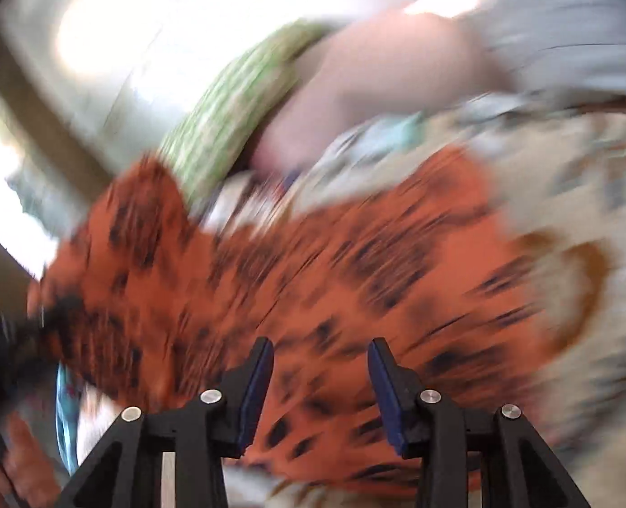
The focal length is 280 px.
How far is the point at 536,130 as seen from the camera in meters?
0.22

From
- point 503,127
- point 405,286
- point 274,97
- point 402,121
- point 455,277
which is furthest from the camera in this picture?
point 274,97

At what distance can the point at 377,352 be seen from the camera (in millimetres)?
103

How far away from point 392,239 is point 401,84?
0.29 meters

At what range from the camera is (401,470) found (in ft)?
0.36

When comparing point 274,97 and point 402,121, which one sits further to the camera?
point 274,97

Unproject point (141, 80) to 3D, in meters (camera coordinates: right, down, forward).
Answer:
(-0.650, -0.667, 0.749)

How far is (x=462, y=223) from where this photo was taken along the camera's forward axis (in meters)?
0.17

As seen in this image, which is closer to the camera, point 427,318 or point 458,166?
point 427,318

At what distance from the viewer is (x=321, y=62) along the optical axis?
403 millimetres

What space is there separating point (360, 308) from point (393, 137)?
0.28 meters

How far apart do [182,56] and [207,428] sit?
1.01 metres

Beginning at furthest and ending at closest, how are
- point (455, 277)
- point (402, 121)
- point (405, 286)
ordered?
point (402, 121) > point (405, 286) > point (455, 277)

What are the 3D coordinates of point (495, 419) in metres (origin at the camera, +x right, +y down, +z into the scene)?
(0.055, 0.049, 0.060)

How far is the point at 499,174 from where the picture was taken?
0.23 m

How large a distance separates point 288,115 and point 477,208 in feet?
1.29

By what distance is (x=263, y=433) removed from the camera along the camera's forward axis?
0.561ft

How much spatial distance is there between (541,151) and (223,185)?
1.853 ft

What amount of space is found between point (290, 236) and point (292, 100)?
0.28 metres

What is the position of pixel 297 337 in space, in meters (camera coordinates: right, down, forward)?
(-0.012, 0.066, 0.214)

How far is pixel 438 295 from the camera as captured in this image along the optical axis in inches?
6.41

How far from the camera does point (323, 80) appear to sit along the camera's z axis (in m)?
0.41

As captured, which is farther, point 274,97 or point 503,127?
point 274,97
